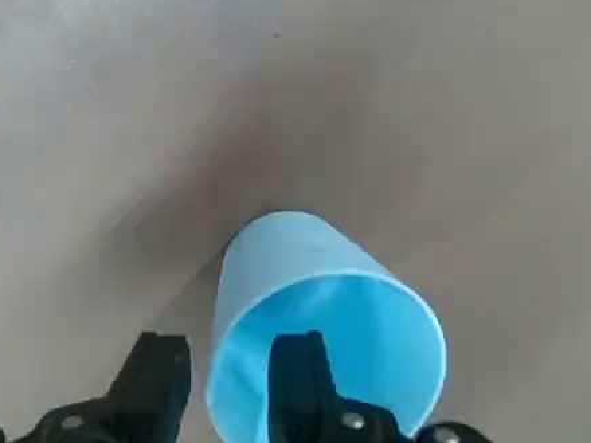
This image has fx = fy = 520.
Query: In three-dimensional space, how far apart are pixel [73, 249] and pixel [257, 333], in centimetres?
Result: 8.9
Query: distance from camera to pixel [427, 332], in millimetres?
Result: 170
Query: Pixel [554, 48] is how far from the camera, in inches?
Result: 9.0
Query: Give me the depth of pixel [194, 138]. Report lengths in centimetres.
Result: 21.1
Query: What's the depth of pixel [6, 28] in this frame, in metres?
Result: 0.183
